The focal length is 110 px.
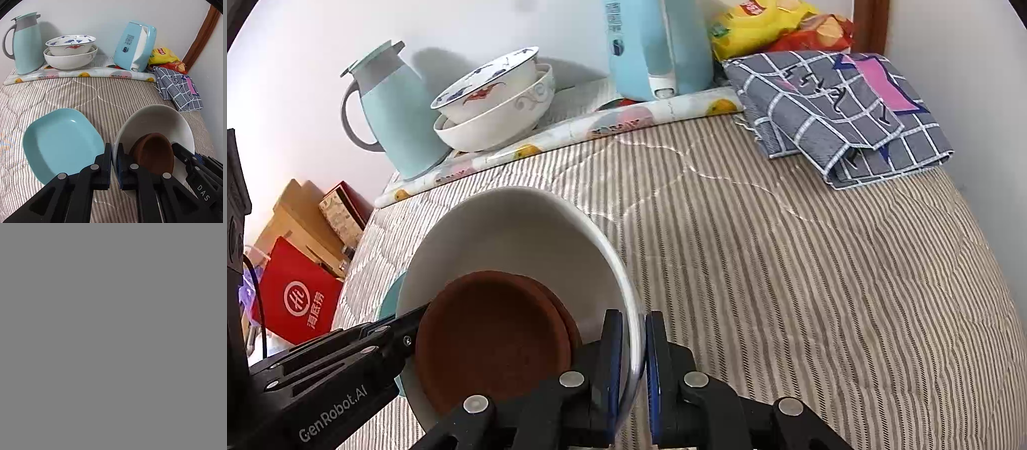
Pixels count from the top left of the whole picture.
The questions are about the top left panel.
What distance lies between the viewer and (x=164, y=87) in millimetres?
349

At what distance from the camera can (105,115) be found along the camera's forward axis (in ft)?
0.864

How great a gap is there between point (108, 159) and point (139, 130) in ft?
0.222

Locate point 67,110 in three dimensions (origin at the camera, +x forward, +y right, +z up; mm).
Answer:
(208, -92, 4)

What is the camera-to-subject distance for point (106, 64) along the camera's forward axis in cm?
40.2

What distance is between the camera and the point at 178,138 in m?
0.135

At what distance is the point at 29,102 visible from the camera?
231mm

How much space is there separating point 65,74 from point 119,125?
23.0 centimetres

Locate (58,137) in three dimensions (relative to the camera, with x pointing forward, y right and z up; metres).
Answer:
(0.192, -0.110, -0.051)

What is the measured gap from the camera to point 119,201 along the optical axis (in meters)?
0.152

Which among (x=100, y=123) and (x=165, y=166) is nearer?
(x=165, y=166)

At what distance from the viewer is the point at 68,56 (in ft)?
0.812

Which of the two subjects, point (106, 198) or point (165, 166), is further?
point (106, 198)

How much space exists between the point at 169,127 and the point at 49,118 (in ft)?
0.727

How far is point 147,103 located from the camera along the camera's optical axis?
324 mm

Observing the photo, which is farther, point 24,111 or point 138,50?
point 138,50

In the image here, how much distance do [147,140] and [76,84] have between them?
0.268 metres
